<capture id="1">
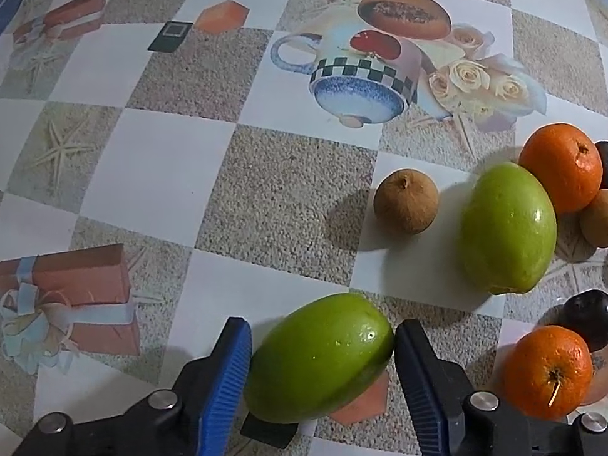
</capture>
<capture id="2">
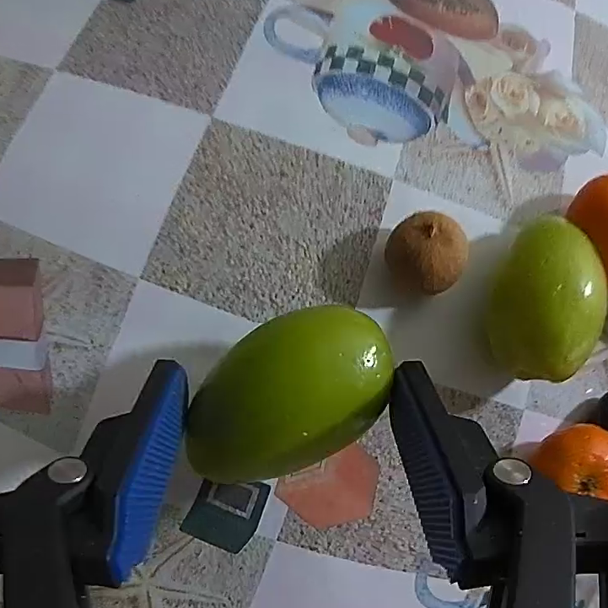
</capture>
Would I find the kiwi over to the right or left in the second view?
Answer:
Right
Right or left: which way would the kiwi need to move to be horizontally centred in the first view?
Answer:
Left
